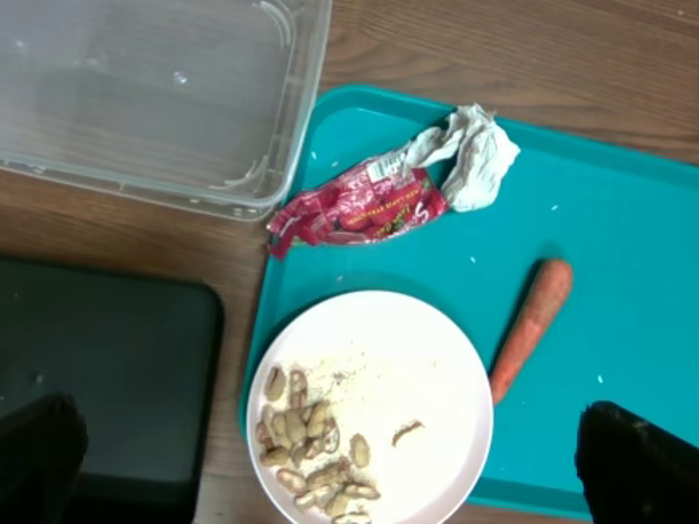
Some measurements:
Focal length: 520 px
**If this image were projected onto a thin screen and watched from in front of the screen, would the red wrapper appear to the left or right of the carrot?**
left

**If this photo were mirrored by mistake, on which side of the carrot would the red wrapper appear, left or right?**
right

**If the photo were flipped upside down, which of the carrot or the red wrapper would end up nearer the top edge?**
the carrot

